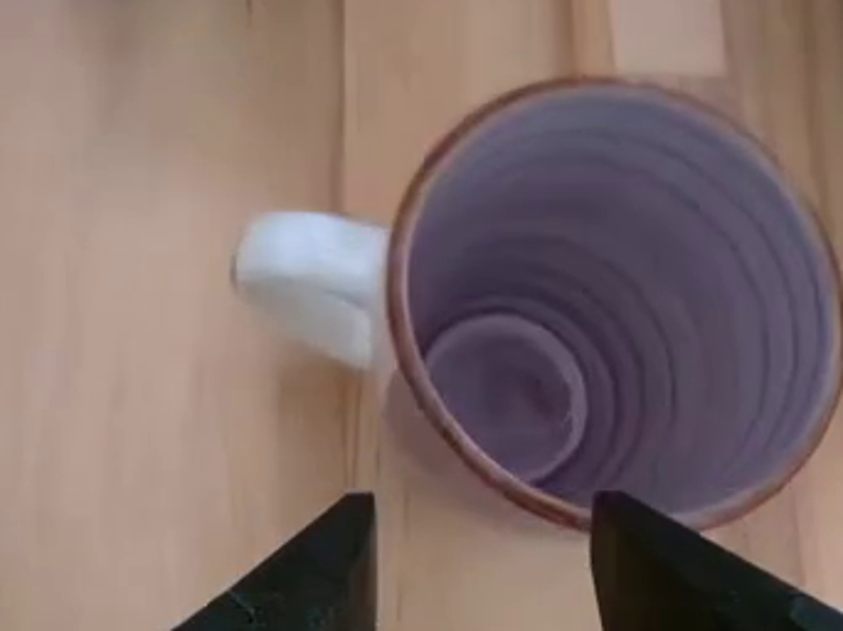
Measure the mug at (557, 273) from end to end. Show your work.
Real size ≈ 8.3 cm
Opposite edges: (429, 155), (784, 482)
Size in pixels = √((784 − 429)² + (482 − 155)²) = 483 px
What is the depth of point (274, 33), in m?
0.257
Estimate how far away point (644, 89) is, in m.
0.151
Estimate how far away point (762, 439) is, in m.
0.148
